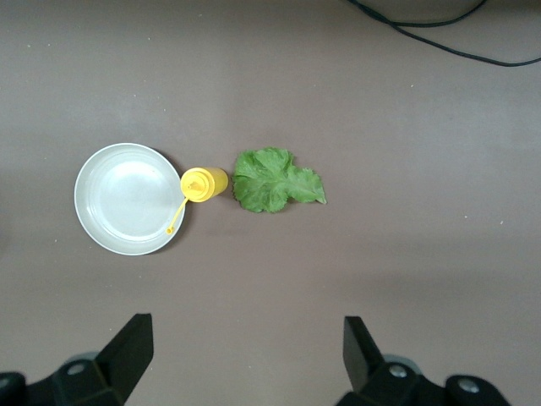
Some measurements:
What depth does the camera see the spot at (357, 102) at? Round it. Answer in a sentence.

The spot at (357, 102) sits about 56 centimetres away.

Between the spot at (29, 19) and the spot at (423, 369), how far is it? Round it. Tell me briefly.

Looks like 95 centimetres.

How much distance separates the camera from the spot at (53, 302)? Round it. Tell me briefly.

Depth: 63 centimetres.

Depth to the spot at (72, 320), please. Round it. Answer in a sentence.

It's 63 centimetres away.

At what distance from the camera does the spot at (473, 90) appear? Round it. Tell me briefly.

About 55 centimetres from the camera.

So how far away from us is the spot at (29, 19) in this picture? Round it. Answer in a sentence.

It's about 57 centimetres away.

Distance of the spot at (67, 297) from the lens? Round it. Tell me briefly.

Roughly 63 centimetres.

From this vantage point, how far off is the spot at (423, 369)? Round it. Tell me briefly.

Approximately 61 centimetres.

